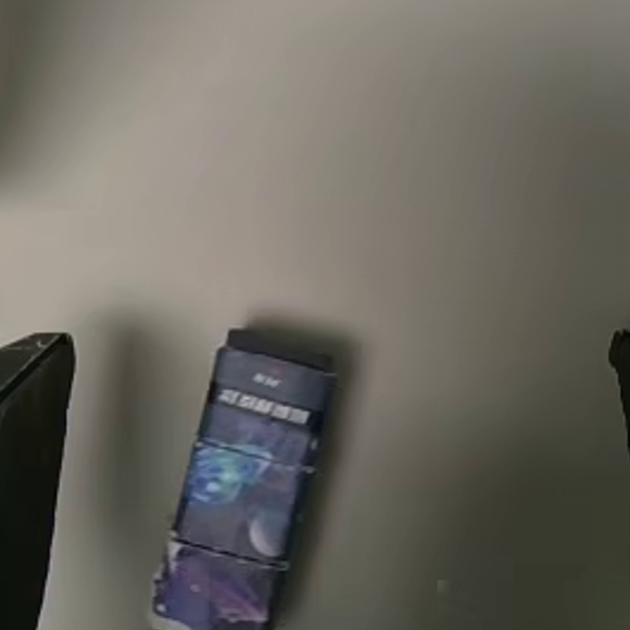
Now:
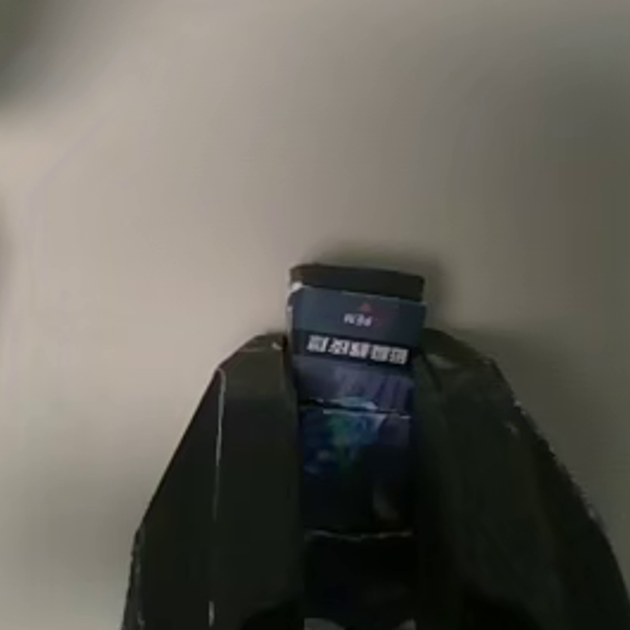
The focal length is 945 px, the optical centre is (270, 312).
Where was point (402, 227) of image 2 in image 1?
[344, 298]
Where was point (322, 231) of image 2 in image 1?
[271, 302]
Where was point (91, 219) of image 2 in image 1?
[64, 287]
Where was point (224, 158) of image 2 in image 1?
[184, 234]
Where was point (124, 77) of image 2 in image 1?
[96, 160]
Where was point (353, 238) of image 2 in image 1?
[298, 308]
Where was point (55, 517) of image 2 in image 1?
hidden
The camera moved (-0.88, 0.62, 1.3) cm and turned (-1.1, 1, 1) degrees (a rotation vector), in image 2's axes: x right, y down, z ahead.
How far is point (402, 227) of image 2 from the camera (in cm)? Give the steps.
Match in image 1: (344, 298)
Lens distortion: small
Corrected for the turn = (344, 298) rotated by (1.1, -1, -1) degrees = (327, 279)
Disparity in x = 327 − 402 = -75 px
Pixels from centre = 327 − 270 = 57 px
Depth = (focal length × move right − pixels from centre × move ahead) ÷ disparity = (945 × (-0.88) − 57 × 1.3) ÷ (-75) = (-831.6 − 74.1) ÷ (-75) = -905.7 ÷ (-75) = 12.1 cm
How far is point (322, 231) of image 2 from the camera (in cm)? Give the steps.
Match in image 1: (271, 302)
Lens distortion: small
Corrected for the turn = (271, 302) rotated by (1.1, -1, -1) degrees = (254, 284)
Disparity in x = 254 − 322 = -68 px
Pixels from centre = 254 − 270 = -16 px
Depth = (focal length × move right − pixels from centre × move ahead) ÷ disparity = (945 × (-0.88) − (-16) × 1.3) ÷ (-68) = (-831.6 − (-20.8)) ÷ (-68) = -810.8 ÷ (-68) = 11.9 cm
